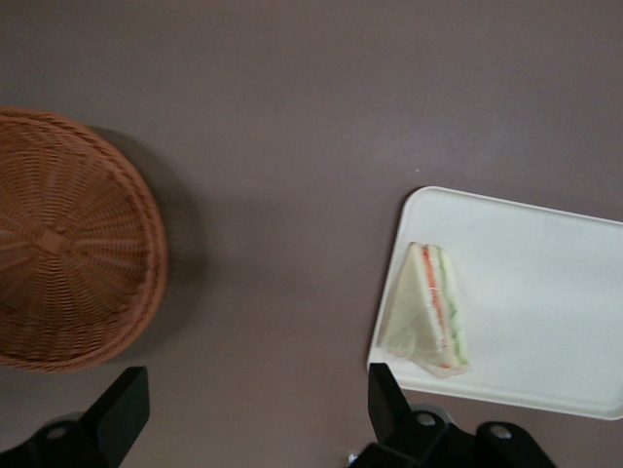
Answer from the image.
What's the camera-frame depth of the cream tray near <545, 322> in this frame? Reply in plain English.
Estimated at 0.490 m.
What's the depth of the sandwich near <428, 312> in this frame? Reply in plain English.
Estimated at 0.471 m.
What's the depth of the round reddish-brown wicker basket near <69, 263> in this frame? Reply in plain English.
Estimated at 0.450 m.
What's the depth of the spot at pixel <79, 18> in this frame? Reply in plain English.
Estimated at 0.416 m.
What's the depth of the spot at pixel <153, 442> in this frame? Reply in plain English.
Estimated at 0.509 m.
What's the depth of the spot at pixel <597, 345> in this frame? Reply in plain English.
Estimated at 0.497 m.
